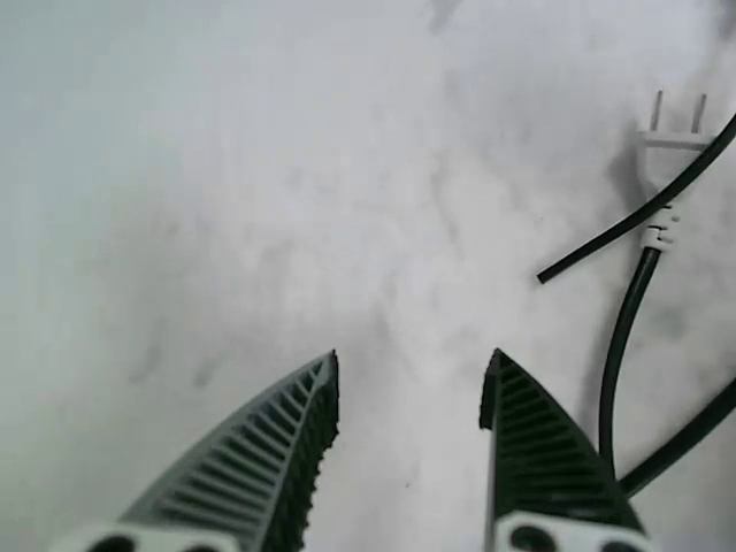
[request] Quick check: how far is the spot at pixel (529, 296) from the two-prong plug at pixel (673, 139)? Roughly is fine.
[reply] Roughly 6cm
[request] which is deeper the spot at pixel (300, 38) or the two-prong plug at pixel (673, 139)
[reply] The spot at pixel (300, 38)
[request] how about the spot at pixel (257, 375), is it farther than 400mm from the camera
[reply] No
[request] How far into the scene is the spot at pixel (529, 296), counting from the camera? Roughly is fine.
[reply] Roughly 16cm
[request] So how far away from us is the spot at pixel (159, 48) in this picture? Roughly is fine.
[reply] Roughly 20cm
